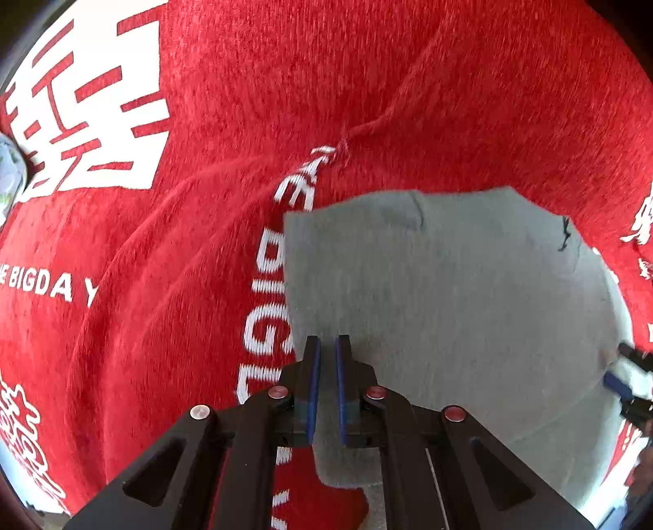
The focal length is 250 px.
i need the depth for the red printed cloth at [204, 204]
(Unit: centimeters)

Somewhere near 20.0 centimeters.

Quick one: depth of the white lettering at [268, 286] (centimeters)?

Close to 16.9 centimeters.

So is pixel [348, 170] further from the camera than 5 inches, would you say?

Yes.

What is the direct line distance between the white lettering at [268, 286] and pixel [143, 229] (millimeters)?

144 millimeters or so.

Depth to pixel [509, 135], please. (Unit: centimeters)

18.0 centimeters or so.

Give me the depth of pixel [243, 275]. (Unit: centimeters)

It's about 16.9 centimeters away.

